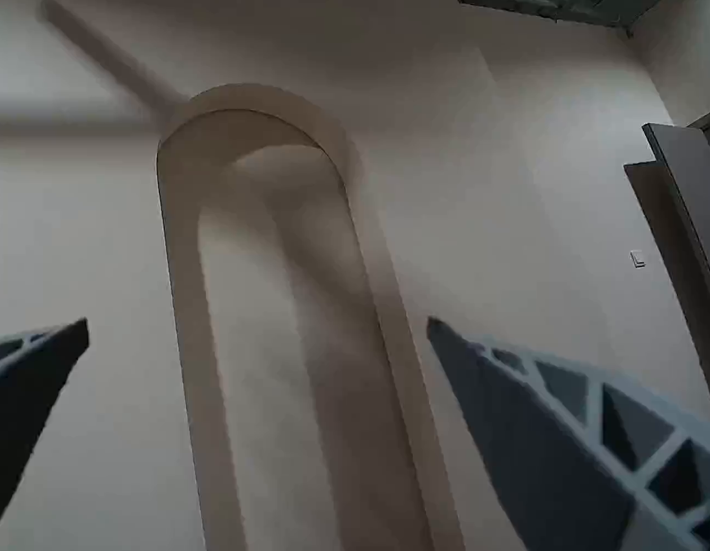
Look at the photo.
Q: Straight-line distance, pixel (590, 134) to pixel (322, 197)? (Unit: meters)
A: 1.896 m.
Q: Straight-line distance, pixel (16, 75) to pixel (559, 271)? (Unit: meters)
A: 2.231 m.
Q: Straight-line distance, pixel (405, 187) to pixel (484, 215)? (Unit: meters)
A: 0.374 m.
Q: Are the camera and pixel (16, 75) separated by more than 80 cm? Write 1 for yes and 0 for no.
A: 1
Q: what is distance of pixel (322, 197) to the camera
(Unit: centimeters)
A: 215.1 cm.
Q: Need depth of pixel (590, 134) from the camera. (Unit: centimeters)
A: 318.0 cm.
